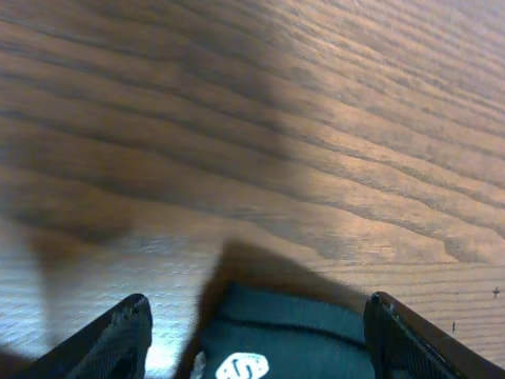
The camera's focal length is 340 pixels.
wrist-cam TCP alignment to the white label	Left 0.6cm / down 4.6cm.
the white label along-axis offset from the jaw tips	1.8cm.
